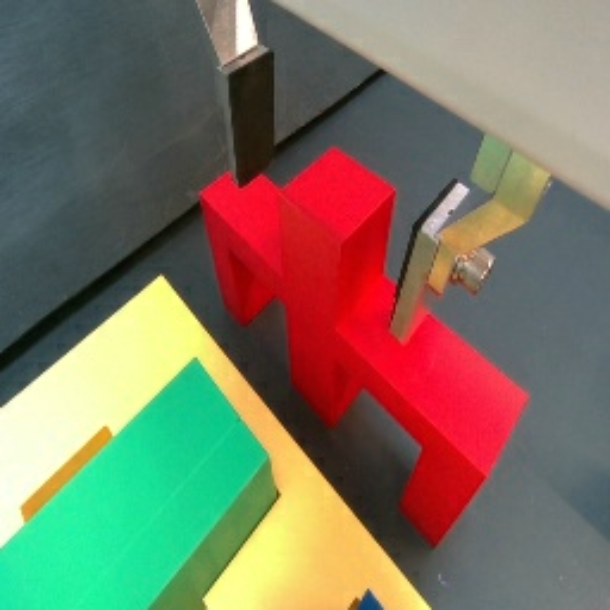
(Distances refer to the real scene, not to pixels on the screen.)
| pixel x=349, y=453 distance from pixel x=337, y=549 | 0.07 m |
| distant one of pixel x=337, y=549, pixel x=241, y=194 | pixel x=241, y=194 |
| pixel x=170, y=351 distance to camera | 0.16 m |
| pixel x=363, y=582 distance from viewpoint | 0.11 m |
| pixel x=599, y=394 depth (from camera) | 0.20 m |
